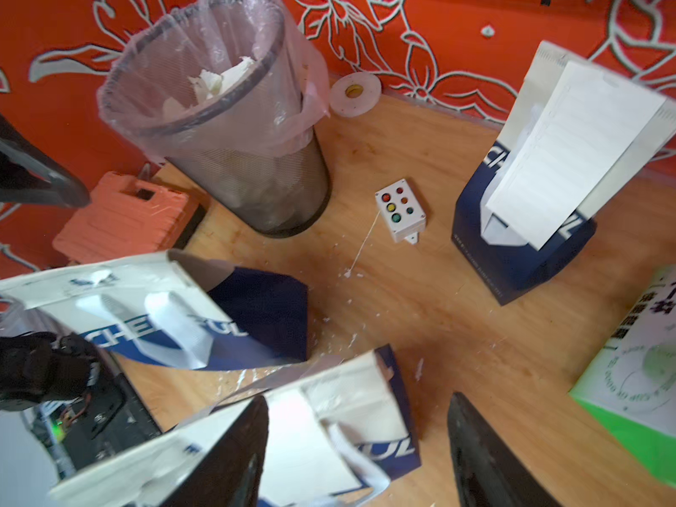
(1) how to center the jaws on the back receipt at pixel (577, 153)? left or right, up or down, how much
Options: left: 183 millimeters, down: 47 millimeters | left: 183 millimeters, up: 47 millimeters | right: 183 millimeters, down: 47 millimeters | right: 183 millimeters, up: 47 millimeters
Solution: right: 183 millimeters, up: 47 millimeters
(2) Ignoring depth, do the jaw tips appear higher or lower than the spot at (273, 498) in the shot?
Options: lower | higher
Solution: higher
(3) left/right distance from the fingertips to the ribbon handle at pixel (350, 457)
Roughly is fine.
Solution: Left: 7 millimeters.
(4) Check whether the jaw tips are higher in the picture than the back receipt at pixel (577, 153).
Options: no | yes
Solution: no
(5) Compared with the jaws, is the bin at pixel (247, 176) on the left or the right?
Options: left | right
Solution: left
